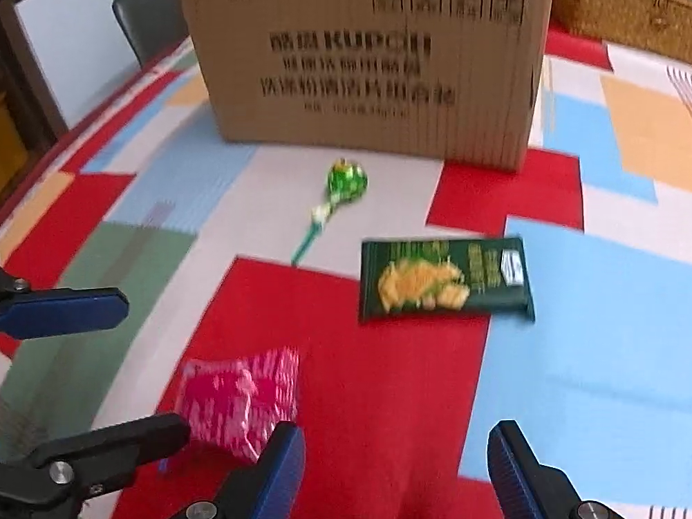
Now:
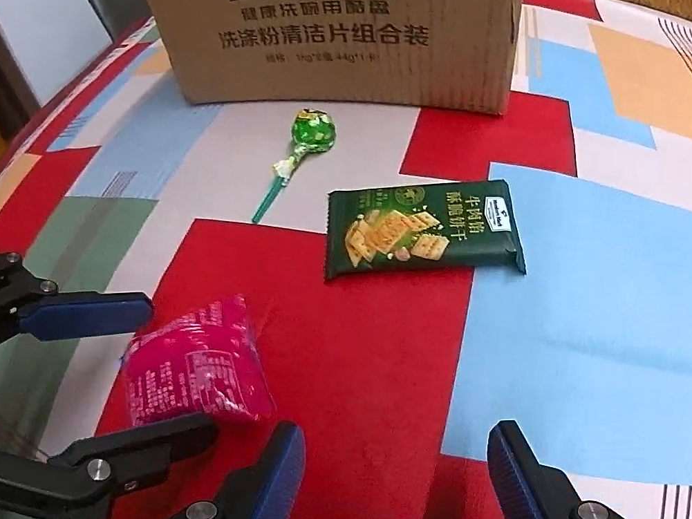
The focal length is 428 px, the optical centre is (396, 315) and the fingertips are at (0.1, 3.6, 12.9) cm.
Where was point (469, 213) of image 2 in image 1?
[488, 266]
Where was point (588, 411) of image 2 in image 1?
[585, 441]
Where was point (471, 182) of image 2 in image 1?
[490, 238]
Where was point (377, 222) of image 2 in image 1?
[407, 272]
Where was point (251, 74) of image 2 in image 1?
[288, 119]
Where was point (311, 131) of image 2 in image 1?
[346, 181]
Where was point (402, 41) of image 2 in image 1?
[431, 101]
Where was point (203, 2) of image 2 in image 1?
[246, 48]
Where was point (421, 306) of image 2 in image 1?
[442, 347]
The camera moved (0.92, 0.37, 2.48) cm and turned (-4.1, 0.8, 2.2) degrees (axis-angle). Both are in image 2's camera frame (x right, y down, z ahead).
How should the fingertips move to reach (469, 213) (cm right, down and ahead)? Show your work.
Same point in image 1: (488, 266)
Lens distortion: too large to triangulate
Depth by eye ≈ 18.3 cm
Right of the camera ≈ 3.3 cm
Down from the camera ≈ -4.5 cm
Offset = (right, down, depth) - fingertips = (3.3, -4.5, 18.3) - (0.1, 3.6, 12.9) = (3.2, -8.1, 5.4) cm
Between the fingers? no
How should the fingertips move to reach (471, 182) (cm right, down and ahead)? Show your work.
Same point in image 1: (490, 238)
Lens distortion: too large to triangulate
Depth by eye ≈ 19.2 cm
Right of the camera ≈ 3.6 cm
Down from the camera ≈ -6.3 cm
Offset = (right, down, depth) - fingertips = (3.6, -6.3, 19.2) - (0.1, 3.6, 12.9) = (3.5, -9.9, 6.3) cm
Between the fingers? no
